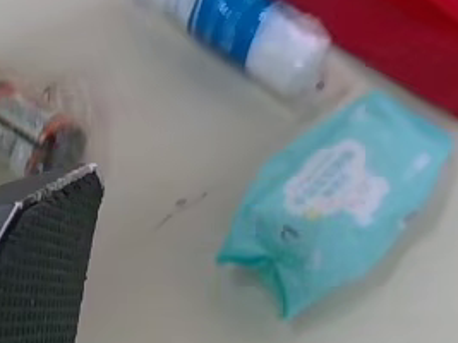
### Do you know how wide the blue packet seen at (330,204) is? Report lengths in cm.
5.2

